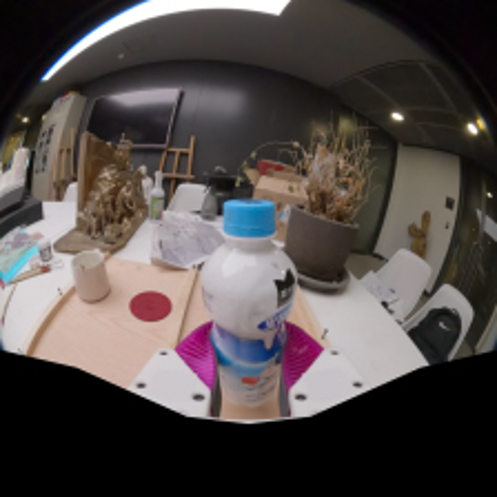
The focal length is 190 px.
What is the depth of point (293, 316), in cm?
39.6
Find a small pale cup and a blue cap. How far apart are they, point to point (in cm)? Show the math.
Small pale cup: pixel (92, 276), depth ≈ 27.0 cm
Blue cap: pixel (249, 218), depth ≈ 8.9 cm
Gap in the image plane ≈ 30.5 cm
Depth gap = 27.0 - 8.9 = 18.1 cm
Distance = sqrt(gap in the image plane^2 + depth gap^2) = sqrt(30.5^2 + 18.1^2) = 35.5 cm
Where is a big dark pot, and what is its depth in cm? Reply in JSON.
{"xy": [320, 245], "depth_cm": 49.6}
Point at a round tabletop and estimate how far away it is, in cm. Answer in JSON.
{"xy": [151, 307], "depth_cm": 33.1}
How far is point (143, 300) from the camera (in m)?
0.340
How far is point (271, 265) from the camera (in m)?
0.094
